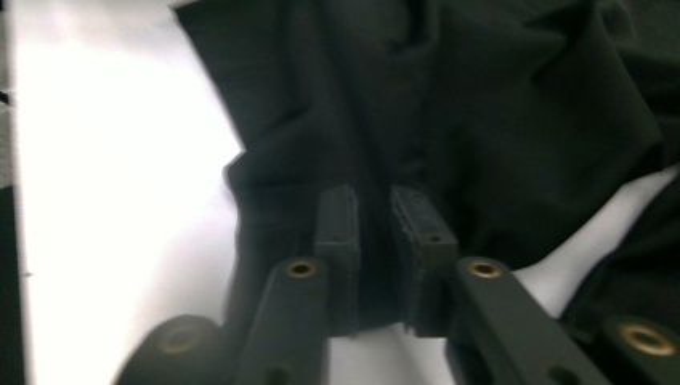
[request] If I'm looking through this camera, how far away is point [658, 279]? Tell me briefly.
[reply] The range from the camera to point [658, 279] is 3.6 in.
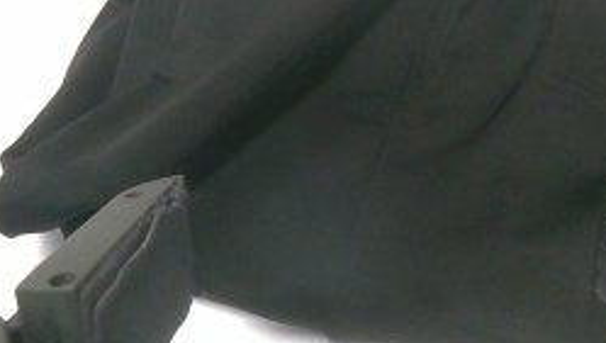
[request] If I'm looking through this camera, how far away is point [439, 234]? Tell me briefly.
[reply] The range from the camera to point [439, 234] is 6.8 in.
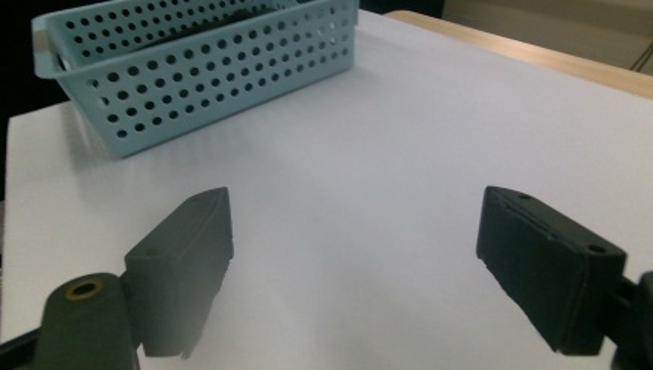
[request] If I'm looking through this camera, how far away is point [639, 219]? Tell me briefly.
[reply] The range from the camera to point [639, 219] is 8.2 in.
